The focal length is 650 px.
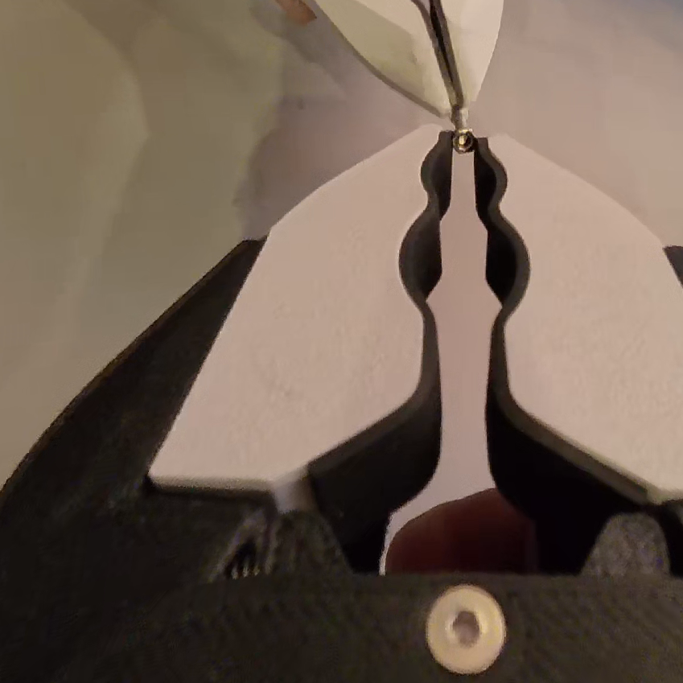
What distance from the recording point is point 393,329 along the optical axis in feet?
0.275

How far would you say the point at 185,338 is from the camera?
0.287ft

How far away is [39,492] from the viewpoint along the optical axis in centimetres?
7.6

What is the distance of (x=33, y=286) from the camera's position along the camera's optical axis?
212mm

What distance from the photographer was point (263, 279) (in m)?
0.093

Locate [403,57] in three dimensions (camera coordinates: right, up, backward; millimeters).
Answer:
(14, 67, -141)

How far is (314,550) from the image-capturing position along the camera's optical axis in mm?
66

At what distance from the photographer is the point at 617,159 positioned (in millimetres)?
279

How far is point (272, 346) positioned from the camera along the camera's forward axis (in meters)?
0.085

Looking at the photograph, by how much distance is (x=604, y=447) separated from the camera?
6.9 centimetres
